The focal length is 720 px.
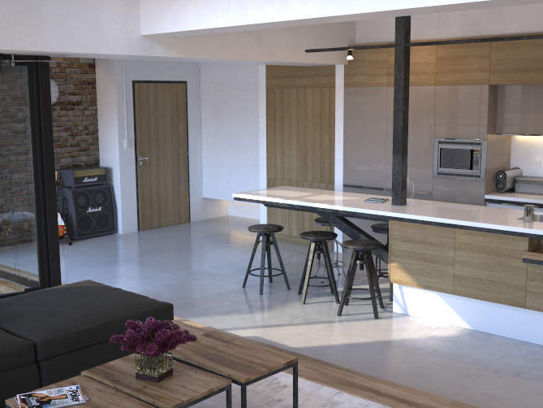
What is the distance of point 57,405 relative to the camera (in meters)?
3.14

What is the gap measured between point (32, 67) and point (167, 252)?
341 cm

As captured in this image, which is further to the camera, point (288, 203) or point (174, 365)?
point (288, 203)

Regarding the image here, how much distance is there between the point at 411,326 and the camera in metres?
5.99

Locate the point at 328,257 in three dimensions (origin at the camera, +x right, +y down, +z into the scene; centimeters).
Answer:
(53, 49, 667)

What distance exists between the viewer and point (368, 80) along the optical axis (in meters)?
8.27

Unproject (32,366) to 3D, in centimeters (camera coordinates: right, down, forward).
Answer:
(-134, 91, 403)

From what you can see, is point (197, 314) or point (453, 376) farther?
point (197, 314)

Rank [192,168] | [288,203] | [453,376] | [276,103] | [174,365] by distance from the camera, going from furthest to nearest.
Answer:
[192,168] > [276,103] > [288,203] > [453,376] > [174,365]

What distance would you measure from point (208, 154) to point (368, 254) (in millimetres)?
5206

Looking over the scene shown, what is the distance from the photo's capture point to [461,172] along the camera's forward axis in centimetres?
764

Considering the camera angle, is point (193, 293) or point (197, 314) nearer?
point (197, 314)

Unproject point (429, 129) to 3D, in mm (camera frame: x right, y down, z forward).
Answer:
(1710, -802, 7814)

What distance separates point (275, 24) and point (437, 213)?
210cm

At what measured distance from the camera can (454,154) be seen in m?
7.65

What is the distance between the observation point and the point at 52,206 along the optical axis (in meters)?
6.25

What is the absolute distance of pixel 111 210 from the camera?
10.0m

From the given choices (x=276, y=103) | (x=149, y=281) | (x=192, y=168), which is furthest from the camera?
(x=192, y=168)

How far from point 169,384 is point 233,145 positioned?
741cm

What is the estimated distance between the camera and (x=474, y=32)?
7.51 m

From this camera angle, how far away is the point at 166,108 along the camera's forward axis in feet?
34.3

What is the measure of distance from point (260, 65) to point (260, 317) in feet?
13.6

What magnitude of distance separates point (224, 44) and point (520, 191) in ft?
11.3
